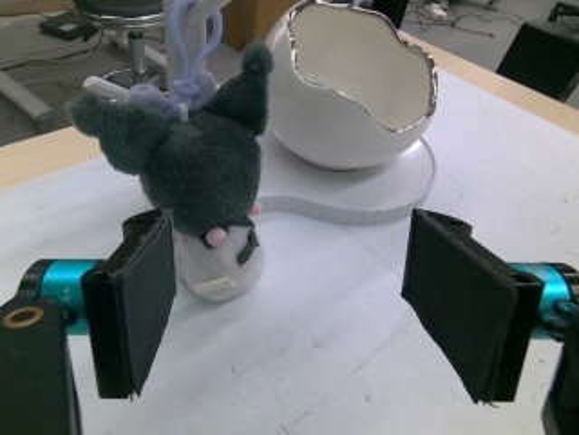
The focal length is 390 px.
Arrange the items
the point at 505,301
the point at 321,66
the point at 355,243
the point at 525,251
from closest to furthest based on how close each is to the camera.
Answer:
1. the point at 505,301
2. the point at 355,243
3. the point at 525,251
4. the point at 321,66

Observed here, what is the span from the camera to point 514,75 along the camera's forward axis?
73.14 inches

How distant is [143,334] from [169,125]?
0.119 m

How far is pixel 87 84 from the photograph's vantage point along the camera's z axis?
6.70 inches

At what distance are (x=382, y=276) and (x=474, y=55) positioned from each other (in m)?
2.529

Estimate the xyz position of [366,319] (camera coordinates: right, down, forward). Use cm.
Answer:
(4.5, 6.1, 23.8)

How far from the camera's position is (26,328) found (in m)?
0.059

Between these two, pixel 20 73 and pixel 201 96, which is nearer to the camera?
pixel 201 96

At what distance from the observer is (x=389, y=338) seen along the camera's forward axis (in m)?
0.233

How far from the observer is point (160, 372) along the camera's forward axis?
19.4cm

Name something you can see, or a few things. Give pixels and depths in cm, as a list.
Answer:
- plush toy (199, 171): 17.4 cm

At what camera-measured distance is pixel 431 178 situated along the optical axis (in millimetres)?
328

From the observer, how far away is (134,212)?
10.42 inches

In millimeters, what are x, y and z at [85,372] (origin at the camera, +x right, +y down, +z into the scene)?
(-102, 78, 187)

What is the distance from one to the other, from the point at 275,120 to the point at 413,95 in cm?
11.4

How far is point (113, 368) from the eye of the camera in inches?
2.83

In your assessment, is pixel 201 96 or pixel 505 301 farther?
pixel 201 96

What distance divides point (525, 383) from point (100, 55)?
1.980m
